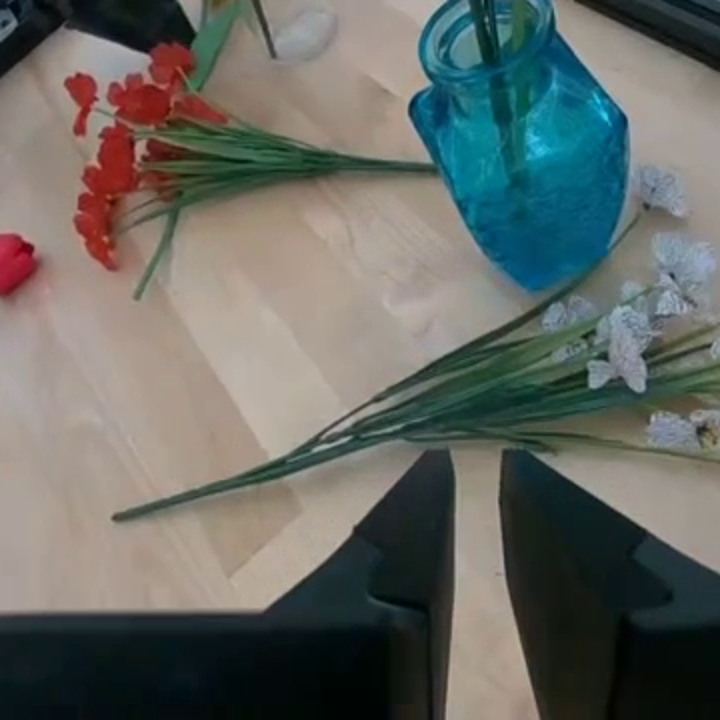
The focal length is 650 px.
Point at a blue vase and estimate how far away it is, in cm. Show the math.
Pixel: (519, 119)
Edge pixels: (442, 175), (603, 90)
Size in the image = √((603 − 442)² + (175 − 90)²) = 182 px
True size ≈ 6.4 cm
Depth = focal length × true size / size in the image = 650 × 6.4 / 182 = 22.9 cm
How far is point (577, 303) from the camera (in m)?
0.284
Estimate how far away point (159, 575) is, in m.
0.316
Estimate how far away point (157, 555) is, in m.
0.321
